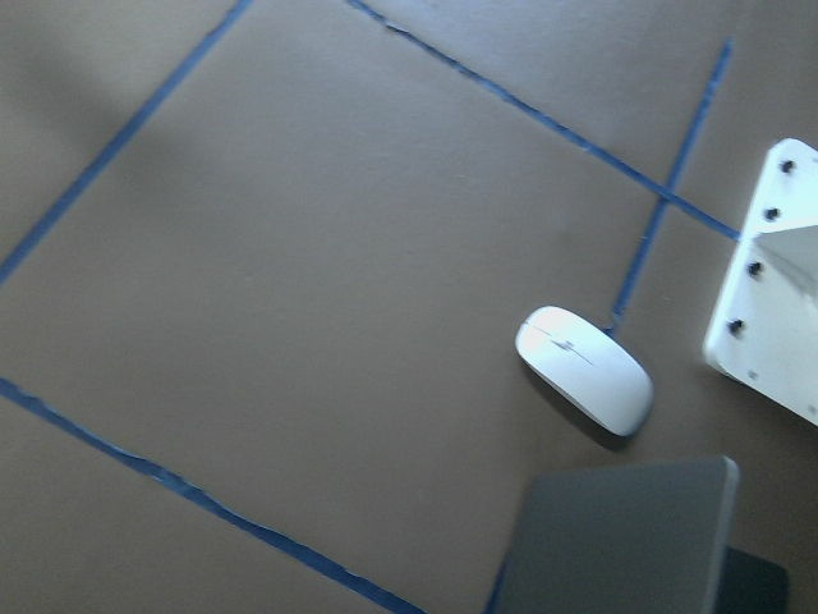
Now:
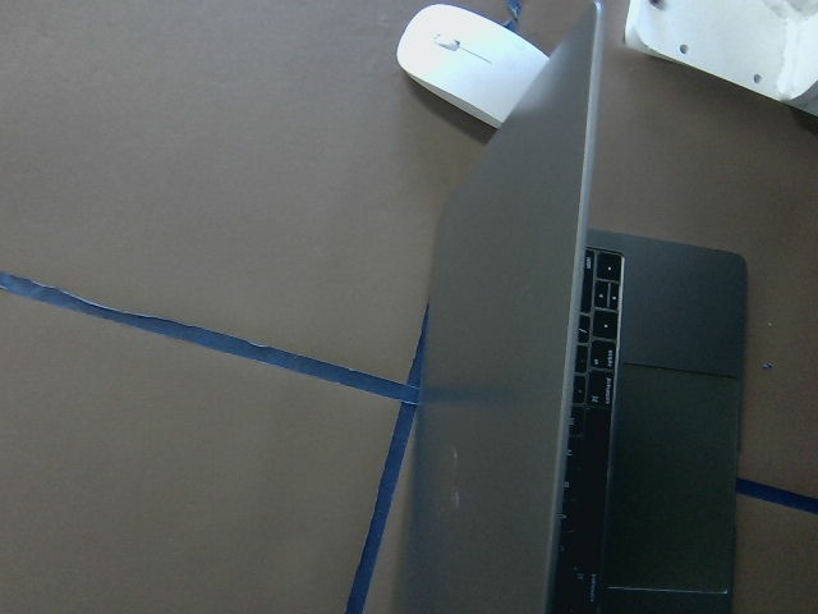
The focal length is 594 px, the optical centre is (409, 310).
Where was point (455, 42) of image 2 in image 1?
[566, 342]
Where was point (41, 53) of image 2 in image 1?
[239, 288]
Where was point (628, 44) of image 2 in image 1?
[706, 360]
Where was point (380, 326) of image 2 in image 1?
[460, 577]
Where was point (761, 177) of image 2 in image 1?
[810, 498]
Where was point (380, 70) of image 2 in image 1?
[499, 348]
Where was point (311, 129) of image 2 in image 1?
[434, 387]
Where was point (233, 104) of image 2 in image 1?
[377, 355]
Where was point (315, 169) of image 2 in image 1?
[431, 422]
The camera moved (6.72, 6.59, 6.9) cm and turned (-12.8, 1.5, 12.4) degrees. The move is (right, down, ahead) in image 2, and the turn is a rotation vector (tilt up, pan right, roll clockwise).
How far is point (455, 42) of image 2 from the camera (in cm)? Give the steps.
Match in image 1: (566, 342)
Lens distortion: small
Without the rotation = (566, 342) rotated by (12.8, -1.5, -12.4) degrees = (541, 176)
Shift in y = 176 − 42 = 134 px
Pixels from centre = 176 − 310 = -134 px
Depth = (focal length × move down − pixels from centre × move ahead) ÷ shift = (594 × 6.59 − (-134) × 6.9) ÷ 134 = (3914.46 − (-924.6)) ÷ 134 = 4839.06 ÷ 134 = 36.1 cm
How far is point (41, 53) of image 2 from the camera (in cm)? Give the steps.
Match in image 1: (239, 288)
Lens distortion: small
Without the rotation = (239, 288) rotated by (12.8, -1.5, -12.4) degrees = (202, 193)
Shift in x = 202 − 41 = 161 px
Pixels from centre = 202 − 409 = -207 px
Depth = (focal length × move right − pixels from centre × move ahead) ÷ shift = (594 × 6.72 − (-207) × 6.9) ÷ 161 = (3991.68 − (-1428.3)) ÷ 161 = 5419.98 ÷ 161 = 33.7 cm
